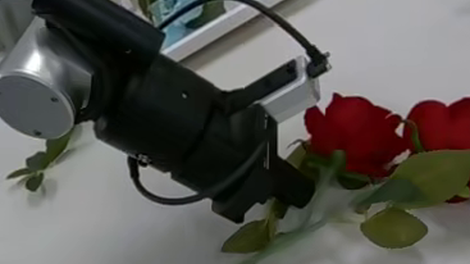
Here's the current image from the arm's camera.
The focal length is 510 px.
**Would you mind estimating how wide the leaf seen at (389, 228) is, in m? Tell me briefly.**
About 0.037 m.

